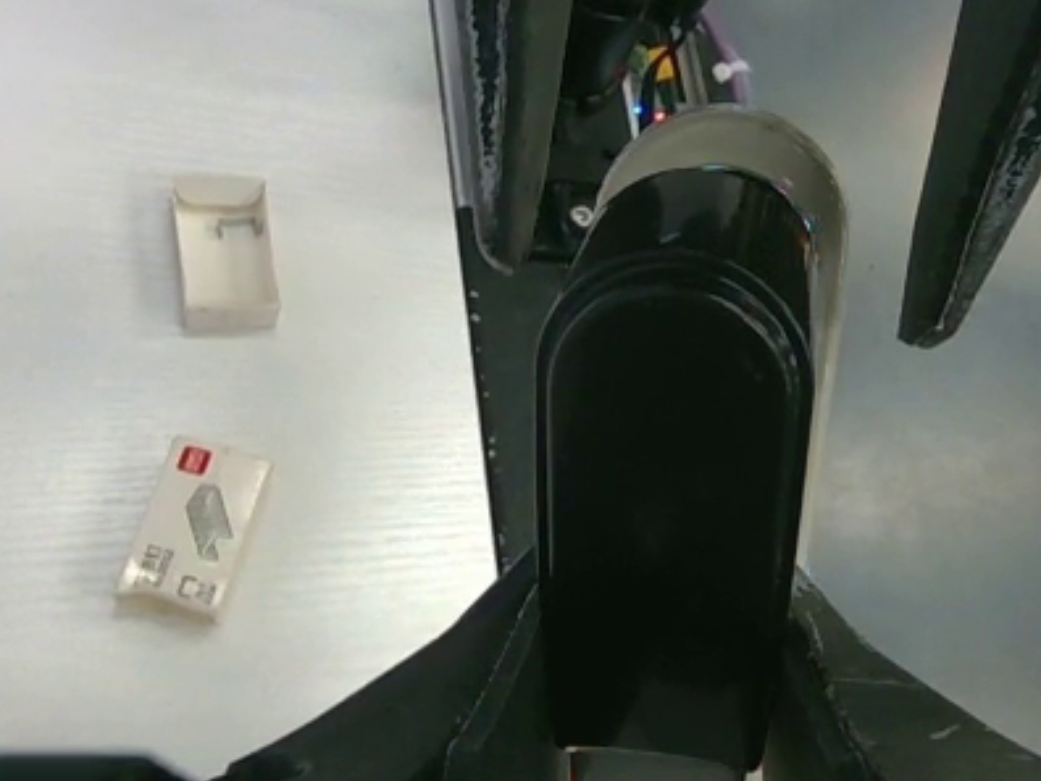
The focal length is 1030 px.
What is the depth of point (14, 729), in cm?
28.5
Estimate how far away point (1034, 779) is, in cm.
7.1
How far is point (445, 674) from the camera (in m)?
0.097
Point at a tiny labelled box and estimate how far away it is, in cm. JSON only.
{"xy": [193, 540], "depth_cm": 30.8}
